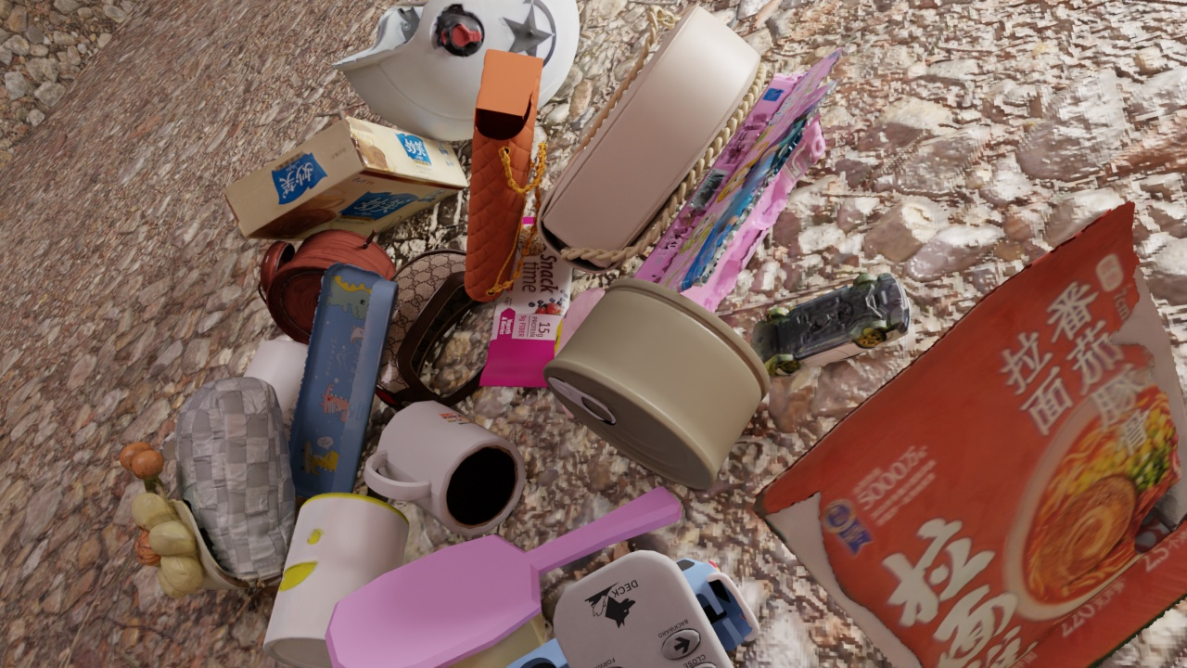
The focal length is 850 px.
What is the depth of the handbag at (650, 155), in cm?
66.1
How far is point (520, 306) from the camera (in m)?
0.73
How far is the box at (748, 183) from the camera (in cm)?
60.2
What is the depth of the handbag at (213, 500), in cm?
69.2
